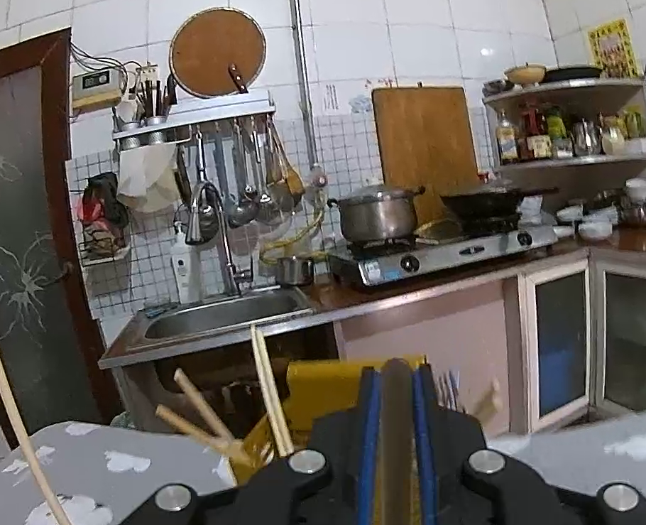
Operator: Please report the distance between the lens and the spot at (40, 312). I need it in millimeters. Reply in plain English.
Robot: Measured from the camera, the spot at (40, 312) is 1476mm away.
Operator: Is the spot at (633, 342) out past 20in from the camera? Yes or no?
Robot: Yes.
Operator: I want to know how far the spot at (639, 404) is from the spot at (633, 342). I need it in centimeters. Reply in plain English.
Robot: Measured point to point, the spot at (639, 404) and the spot at (633, 342) are 23.9cm apart.
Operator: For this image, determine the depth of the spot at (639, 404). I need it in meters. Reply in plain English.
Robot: The spot at (639, 404) lies at roughly 1.178m from the camera.
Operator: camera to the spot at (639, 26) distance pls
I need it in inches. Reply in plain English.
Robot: The depth of the spot at (639, 26) is 51.9in.
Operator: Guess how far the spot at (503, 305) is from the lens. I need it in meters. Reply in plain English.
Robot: The spot at (503, 305) is at a depth of 1.307m.
